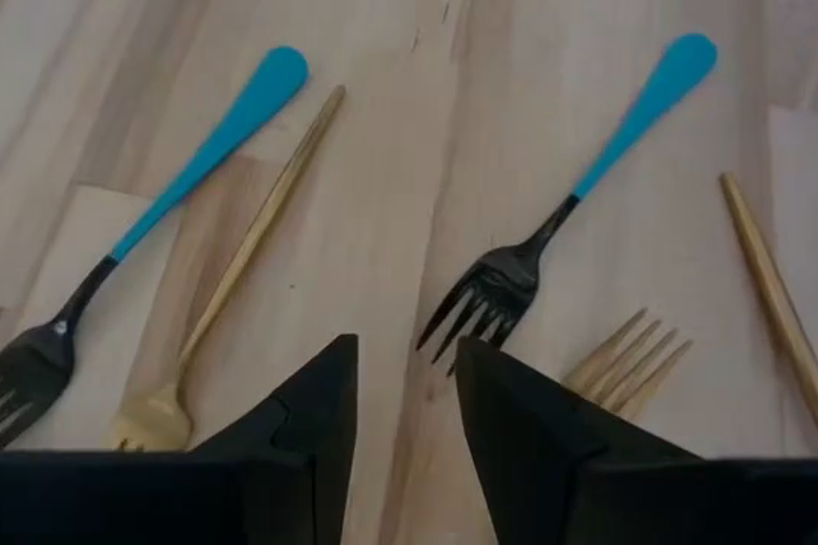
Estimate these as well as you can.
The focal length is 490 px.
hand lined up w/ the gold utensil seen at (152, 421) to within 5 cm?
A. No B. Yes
A
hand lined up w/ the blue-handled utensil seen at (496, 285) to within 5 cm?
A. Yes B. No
A
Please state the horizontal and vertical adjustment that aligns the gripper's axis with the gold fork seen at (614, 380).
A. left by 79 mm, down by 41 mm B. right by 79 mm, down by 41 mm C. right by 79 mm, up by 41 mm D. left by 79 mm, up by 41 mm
B
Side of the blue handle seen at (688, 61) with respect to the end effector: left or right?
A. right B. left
A
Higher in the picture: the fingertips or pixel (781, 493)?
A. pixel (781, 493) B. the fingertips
B
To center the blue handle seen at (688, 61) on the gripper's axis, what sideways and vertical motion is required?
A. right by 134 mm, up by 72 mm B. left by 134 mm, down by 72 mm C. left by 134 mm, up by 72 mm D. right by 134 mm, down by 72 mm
A
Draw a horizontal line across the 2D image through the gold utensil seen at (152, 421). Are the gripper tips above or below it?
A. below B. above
B
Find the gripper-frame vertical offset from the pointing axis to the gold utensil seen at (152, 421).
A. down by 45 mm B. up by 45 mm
A
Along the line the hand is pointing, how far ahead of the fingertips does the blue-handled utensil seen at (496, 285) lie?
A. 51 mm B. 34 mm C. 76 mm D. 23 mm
C
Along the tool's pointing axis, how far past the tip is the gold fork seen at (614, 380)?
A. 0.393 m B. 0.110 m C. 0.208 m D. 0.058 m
D
